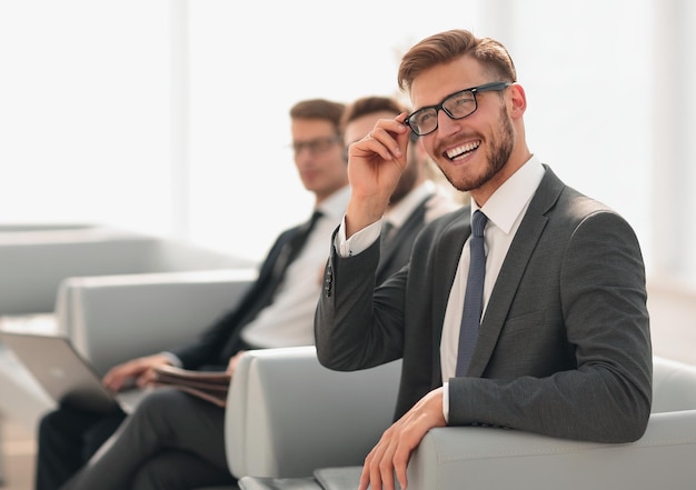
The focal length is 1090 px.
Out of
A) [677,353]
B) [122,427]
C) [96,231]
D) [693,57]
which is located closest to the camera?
[122,427]

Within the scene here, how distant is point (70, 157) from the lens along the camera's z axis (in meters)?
8.86

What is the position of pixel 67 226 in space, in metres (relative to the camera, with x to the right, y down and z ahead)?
(-1.75, -0.12, 6.82)

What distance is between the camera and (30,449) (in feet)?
16.1

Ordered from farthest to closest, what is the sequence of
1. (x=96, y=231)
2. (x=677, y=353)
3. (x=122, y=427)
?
1. (x=96, y=231)
2. (x=677, y=353)
3. (x=122, y=427)

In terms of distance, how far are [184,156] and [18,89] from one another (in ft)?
4.55

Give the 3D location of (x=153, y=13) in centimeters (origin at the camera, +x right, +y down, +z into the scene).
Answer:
(-159, -189, 894)

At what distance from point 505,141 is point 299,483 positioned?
2.76 feet

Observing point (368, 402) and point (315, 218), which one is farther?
point (315, 218)

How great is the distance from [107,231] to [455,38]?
169 inches

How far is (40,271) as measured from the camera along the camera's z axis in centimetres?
548

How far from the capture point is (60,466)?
357cm

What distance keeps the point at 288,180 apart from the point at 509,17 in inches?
106

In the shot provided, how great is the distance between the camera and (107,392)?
3385 mm

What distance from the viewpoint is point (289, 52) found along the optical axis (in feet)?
24.8

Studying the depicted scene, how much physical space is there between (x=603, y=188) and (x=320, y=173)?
188cm

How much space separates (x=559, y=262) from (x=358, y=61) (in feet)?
17.3

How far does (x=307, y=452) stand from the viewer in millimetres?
2463

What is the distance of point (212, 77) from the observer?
8438mm

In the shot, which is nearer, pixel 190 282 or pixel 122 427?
pixel 122 427

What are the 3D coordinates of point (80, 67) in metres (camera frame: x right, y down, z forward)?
(-2.15, -1.43, 8.78)

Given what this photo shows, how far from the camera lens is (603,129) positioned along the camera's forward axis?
16.5 ft
